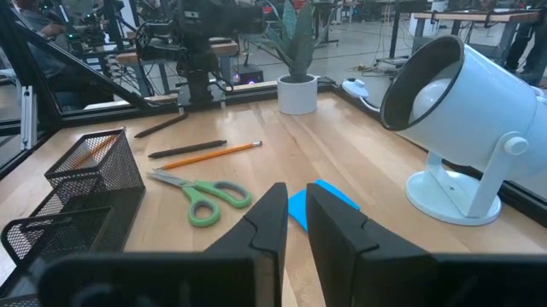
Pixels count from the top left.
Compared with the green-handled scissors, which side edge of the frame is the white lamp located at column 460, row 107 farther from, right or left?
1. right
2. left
2.
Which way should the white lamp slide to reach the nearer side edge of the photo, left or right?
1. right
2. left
1.
